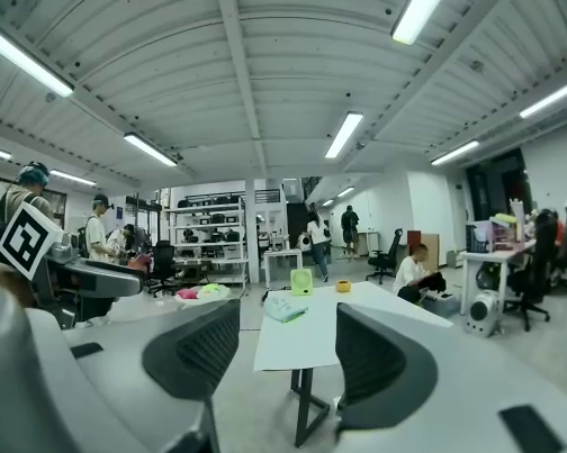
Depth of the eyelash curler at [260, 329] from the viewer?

I can't see the eyelash curler here.

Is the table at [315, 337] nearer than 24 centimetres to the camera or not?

no

